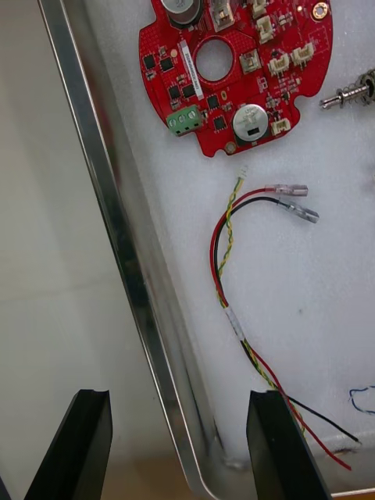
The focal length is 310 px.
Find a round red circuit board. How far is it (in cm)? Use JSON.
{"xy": [234, 69], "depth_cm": 14.8}
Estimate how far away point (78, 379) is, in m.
0.212
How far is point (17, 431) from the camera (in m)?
0.226
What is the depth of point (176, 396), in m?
0.173
